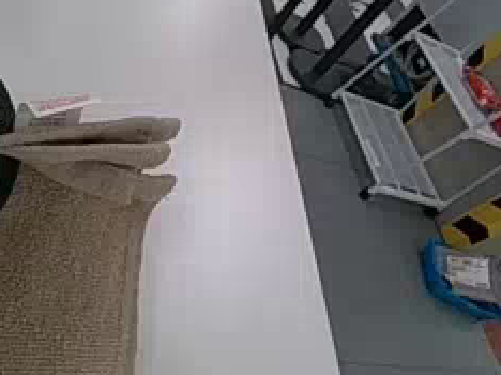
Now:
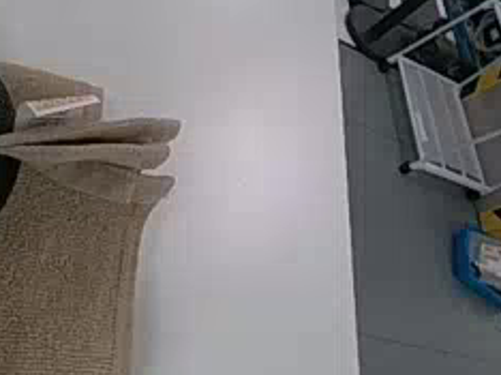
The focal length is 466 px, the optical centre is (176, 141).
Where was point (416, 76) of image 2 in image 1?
[360, 107]
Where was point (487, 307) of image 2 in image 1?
[464, 318]
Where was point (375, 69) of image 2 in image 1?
[322, 106]
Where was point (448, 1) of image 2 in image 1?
[376, 37]
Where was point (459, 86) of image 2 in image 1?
[400, 113]
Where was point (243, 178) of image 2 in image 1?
[211, 197]
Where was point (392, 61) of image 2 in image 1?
[336, 96]
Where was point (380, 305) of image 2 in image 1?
[364, 330]
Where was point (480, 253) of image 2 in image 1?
[448, 266]
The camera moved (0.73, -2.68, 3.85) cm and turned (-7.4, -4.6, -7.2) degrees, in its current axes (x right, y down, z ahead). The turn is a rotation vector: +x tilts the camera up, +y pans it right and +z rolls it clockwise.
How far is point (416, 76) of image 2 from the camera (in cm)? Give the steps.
In image 1: (360, 107)
Lens distortion: small
With the camera's turn undone = (360, 107) rotated by (7.4, 4.6, 7.2) degrees = (415, 71)
Parallax in y = 71 - 76 = -5 px, too small to triangulate
Depth by eye ~ 204.8 cm
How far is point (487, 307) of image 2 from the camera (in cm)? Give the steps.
In image 1: (464, 318)
Lens distortion: small
With the camera's turn undone = (464, 318) rotated by (7.4, 4.6, 7.2) degrees = (482, 296)
Parallax in y = 296 - 307 = -11 px
Pixels from centre = 296 - 141 = 155 px
Depth = (focal length * move down - pixels from centre * move ahead) / parallax = (466 * (-2.68) - 155 * 3.85) / (-11) = (-1248.88 - 596.75) / (-11) = -1845.63 / (-11) = 167.8 cm
